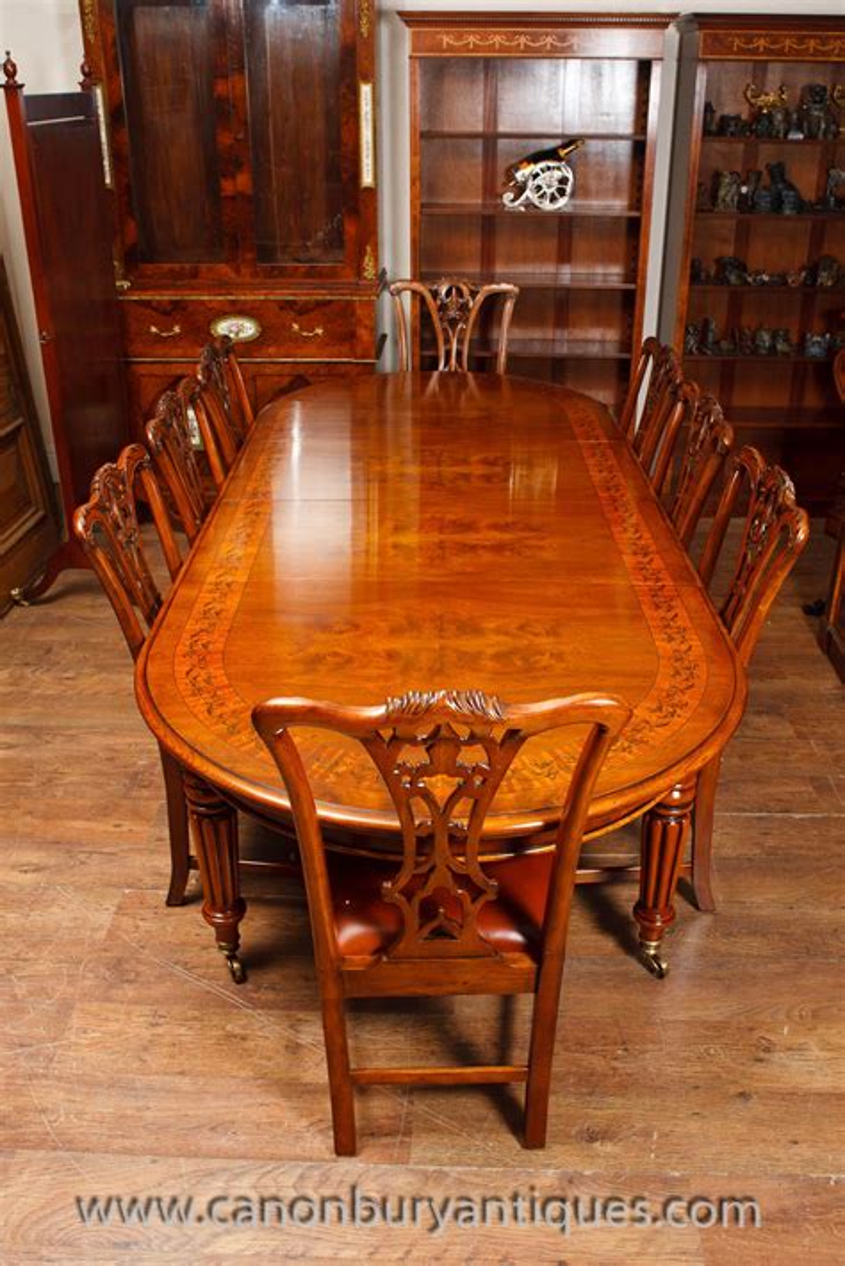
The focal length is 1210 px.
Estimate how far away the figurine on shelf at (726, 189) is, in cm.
434.4
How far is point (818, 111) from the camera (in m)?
4.234
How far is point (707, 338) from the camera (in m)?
4.535
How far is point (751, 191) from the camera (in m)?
4.391
